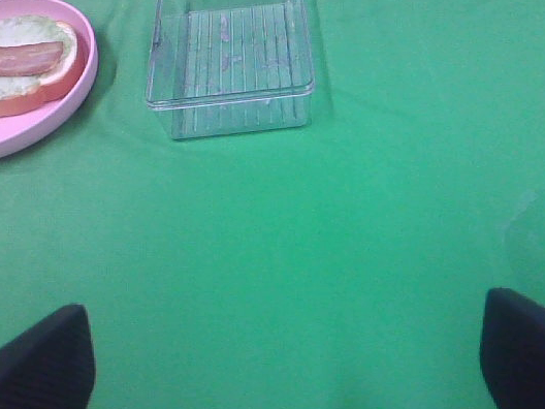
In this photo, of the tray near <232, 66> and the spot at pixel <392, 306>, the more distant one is the tray near <232, 66>.
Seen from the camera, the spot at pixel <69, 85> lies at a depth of 18.1in.
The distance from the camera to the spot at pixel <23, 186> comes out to 16.6in.
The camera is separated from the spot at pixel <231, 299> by 13.8in.
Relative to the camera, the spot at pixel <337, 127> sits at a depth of 16.7in.
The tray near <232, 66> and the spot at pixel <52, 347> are 16.0in apart.
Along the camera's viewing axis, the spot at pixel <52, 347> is 4.0in out.
